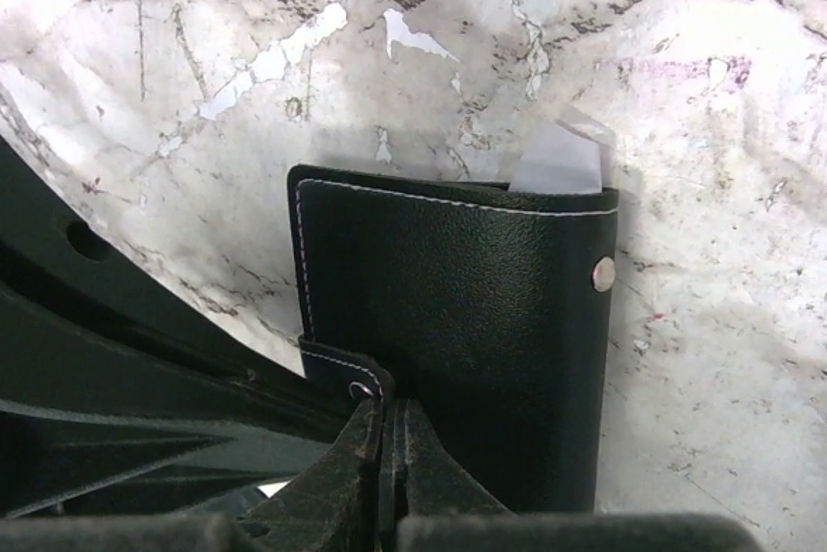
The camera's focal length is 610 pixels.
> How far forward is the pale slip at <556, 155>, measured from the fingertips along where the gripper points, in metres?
0.024 m
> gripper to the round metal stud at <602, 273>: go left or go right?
right
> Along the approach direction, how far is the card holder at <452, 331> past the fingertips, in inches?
0.2 in
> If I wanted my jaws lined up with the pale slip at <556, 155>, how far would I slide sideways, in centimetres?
3.5 cm right
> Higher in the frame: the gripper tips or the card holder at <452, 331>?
the card holder at <452, 331>
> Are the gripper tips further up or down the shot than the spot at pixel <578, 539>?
up
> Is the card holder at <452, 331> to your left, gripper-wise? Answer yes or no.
no
